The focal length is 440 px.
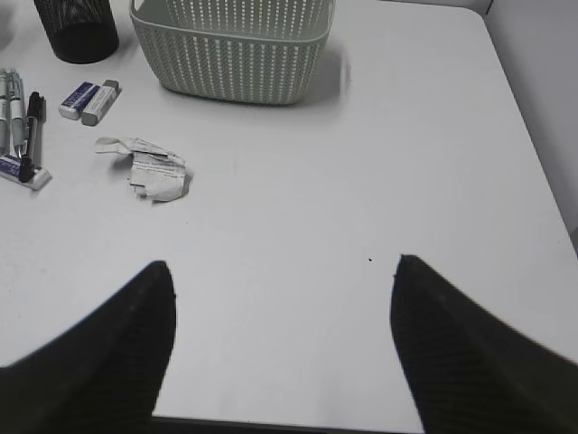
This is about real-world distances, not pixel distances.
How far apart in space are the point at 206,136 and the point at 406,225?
0.222 metres

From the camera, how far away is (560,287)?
382mm

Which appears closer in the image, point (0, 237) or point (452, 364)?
point (452, 364)

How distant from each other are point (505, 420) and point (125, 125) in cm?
46.6

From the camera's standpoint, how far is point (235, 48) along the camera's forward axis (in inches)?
16.93

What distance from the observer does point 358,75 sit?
0.545 meters

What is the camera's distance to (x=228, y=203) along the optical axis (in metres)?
0.412

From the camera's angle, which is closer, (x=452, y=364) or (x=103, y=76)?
(x=452, y=364)

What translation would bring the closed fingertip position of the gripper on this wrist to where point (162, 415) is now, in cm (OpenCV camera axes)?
(-8.6, 12.0, 18.2)

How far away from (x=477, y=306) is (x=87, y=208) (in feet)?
1.247

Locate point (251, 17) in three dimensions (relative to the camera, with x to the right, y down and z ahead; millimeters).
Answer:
(-49, -229, 560)

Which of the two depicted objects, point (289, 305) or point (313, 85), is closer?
point (289, 305)

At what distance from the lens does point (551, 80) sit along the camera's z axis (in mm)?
497

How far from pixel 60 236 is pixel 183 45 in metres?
0.211

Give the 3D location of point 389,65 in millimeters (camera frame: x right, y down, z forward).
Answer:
(125, -170, 561)

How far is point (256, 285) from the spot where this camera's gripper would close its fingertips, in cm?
24.8

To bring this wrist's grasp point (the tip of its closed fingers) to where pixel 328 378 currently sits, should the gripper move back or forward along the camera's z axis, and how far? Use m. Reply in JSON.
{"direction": "forward", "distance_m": 0.203}

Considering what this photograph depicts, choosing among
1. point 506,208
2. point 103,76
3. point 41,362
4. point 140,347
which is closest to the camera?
point 41,362

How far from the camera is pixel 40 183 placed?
410 mm

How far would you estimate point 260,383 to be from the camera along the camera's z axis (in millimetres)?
318

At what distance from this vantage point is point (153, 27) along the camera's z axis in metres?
0.428

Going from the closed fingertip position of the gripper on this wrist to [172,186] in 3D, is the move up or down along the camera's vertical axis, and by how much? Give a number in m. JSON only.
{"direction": "up", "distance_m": 0.038}

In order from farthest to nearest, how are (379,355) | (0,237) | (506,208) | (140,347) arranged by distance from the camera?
(506,208) > (0,237) > (379,355) > (140,347)

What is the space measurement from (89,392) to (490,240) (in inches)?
15.63

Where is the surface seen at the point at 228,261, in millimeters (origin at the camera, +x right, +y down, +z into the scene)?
(-52, 52, 375)

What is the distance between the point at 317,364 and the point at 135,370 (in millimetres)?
258

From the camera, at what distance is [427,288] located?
0.324 feet
